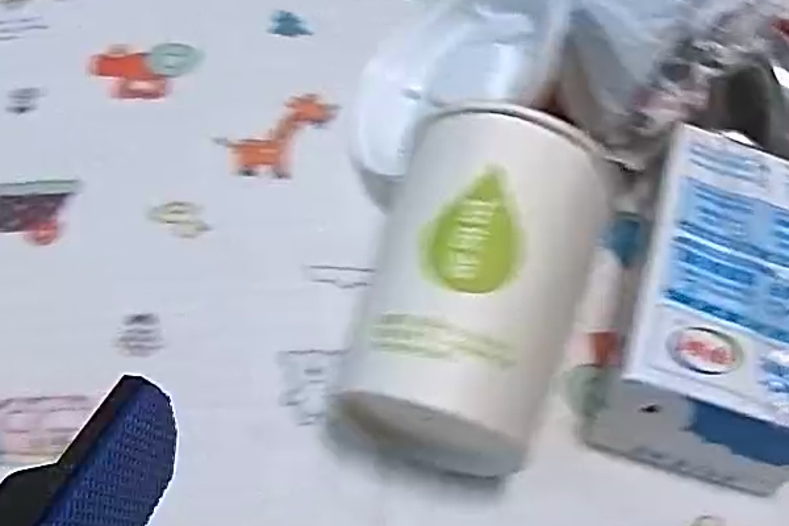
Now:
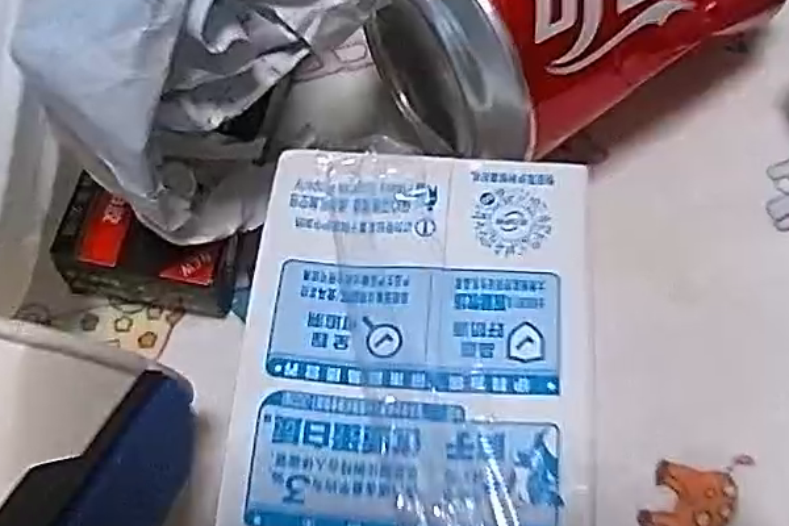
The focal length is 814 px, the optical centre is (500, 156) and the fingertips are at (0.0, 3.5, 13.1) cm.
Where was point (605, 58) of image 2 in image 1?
out of view
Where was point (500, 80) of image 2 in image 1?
out of view
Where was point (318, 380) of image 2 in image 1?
[703, 238]
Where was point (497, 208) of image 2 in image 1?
out of view
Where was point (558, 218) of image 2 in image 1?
out of view
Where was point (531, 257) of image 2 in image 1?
out of view
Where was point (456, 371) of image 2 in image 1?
[774, 253]
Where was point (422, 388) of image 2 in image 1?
[757, 256]
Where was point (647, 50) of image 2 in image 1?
out of view
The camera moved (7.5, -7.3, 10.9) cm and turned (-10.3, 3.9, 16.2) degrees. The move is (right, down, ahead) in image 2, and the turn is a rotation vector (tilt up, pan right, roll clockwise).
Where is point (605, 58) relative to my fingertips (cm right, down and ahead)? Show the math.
In image 1: out of view, so can't triangulate
Depth by eye ≈ 17.2 cm
Right of the camera = (x − centre x) × depth ÷ focal length = (605 − 500) × 17.2 ÷ 814 = 2.2 cm
Down from the camera = (y − centre y) × depth ÷ focal length = (58 − 156) × 17.2 ÷ 814 = -2.1 cm
From the fingertips = (right, down, depth) − fingertips = (2.2, -2.1, 17.2) − (0.0, 3.5, 13.1) = (2.2, -5.6, 4.1) cm
If I closed now, would that point be between the fingertips? no
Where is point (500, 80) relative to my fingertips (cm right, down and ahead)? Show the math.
In image 1: out of view, so can't triangulate
Depth by eye ≈ 16.3 cm
Right of the camera = (x − centre x) × depth ÷ focal length = (500 − 500) × 16.3 ÷ 814 = 0.0 cm
Down from the camera = (y − centre y) × depth ÷ focal length = (80 − 156) × 16.3 ÷ 814 = -1.5 cm
From the fingertips = (right, down, depth) − fingertips = (0.0, -1.5, 16.3) − (0.0, 3.5, 13.1) = (0.0, -5.0, 3.2) cm
If I closed now, would that point be between the fingertips? no
